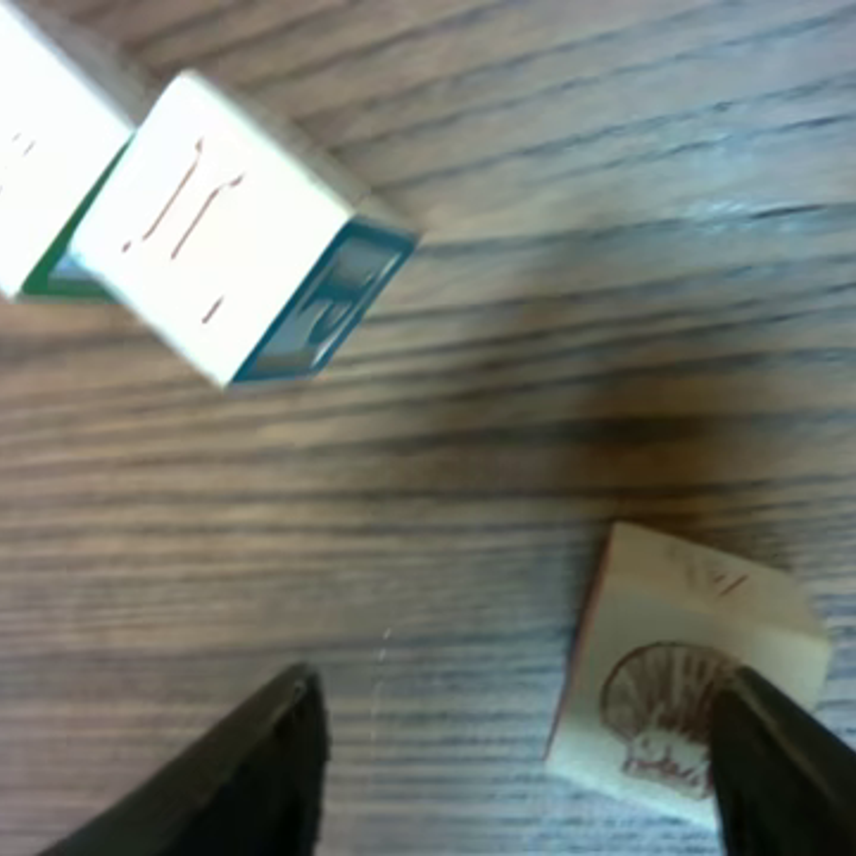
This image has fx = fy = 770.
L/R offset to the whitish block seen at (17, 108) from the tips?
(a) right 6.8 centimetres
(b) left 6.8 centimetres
b
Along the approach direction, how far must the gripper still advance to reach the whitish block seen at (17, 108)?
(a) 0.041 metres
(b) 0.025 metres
a
